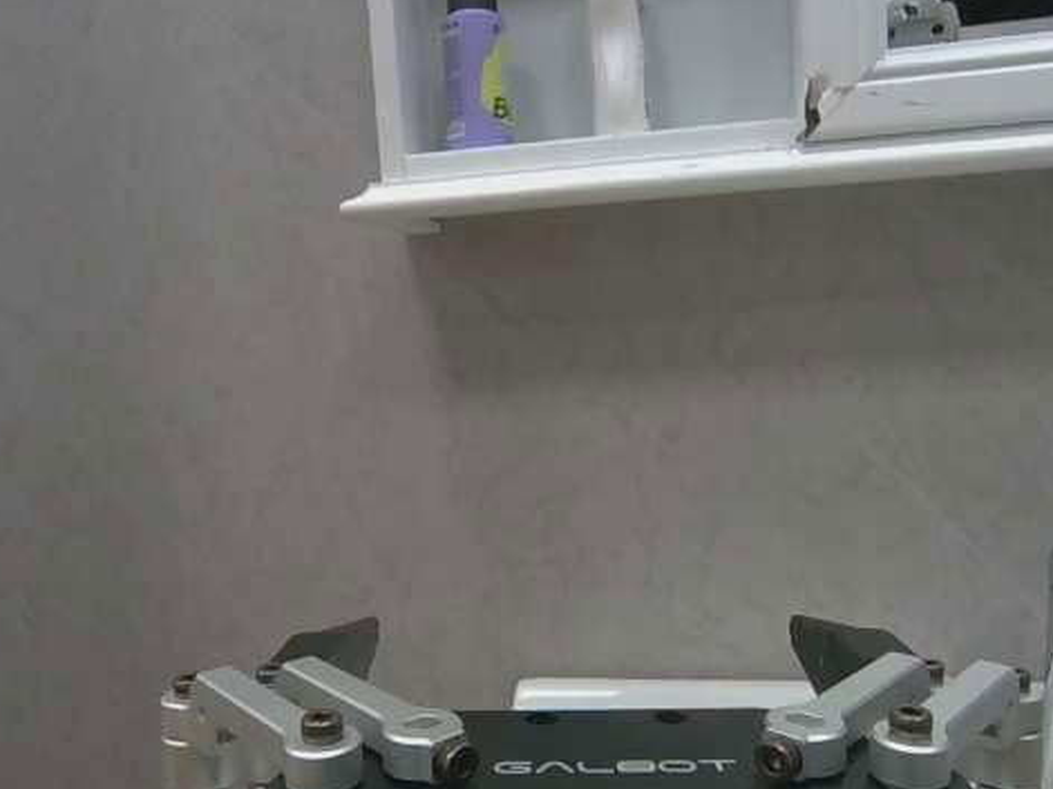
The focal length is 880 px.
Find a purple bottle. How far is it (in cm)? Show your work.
Location: (475, 39)
Edges: (446, 59), (504, 58)
Apparent size = sqrt((504 - 446)^2 + (59 - 58)^2) = 58 px
Real size ≈ 4.0 cm
Distance from the camera = focal length * real size / apparent size = 880 * 4.0 / 58 = 60.7 cm
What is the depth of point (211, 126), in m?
0.720
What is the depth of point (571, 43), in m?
0.658
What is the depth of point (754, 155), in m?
0.534
